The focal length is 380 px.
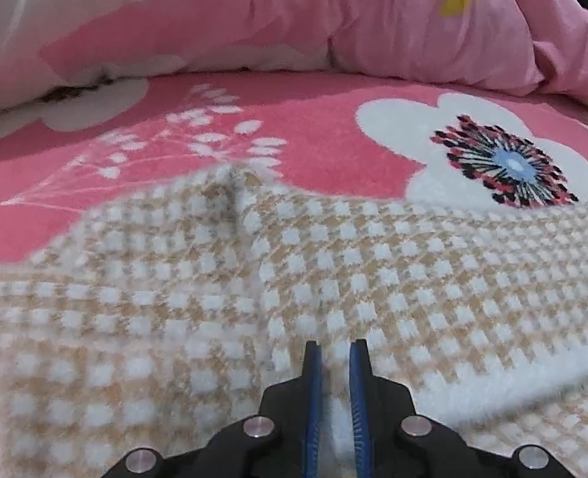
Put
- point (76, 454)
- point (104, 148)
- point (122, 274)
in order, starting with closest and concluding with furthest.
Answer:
1. point (76, 454)
2. point (122, 274)
3. point (104, 148)

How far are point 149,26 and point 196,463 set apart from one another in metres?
0.289

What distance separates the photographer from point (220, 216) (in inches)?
6.38

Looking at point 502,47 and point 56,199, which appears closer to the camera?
point 56,199

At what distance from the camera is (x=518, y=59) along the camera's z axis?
1.096 ft

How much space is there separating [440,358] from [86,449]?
116 mm

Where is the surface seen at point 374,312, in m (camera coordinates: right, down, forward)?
(0.028, 0.026, 0.127)

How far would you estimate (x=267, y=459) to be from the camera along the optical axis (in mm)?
68

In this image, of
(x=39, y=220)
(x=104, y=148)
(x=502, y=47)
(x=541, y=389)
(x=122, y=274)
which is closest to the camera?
(x=541, y=389)

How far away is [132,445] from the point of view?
0.296 feet

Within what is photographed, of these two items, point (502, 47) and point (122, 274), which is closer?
point (122, 274)

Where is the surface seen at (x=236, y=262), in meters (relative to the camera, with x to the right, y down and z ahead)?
(-0.023, 0.009, 0.149)

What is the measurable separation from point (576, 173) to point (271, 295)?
0.327 metres

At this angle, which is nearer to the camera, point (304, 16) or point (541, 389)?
point (541, 389)

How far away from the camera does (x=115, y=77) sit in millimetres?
292

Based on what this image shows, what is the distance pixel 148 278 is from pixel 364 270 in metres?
0.085

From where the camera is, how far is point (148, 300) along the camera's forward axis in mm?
133

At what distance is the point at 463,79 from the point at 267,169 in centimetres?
26.2

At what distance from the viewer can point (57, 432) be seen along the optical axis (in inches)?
3.36

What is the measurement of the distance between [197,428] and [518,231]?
0.563 feet

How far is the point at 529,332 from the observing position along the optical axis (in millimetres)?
121

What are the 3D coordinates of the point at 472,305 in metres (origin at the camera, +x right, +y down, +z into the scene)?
(0.067, 0.025, 0.130)

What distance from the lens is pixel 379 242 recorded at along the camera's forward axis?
0.493ft
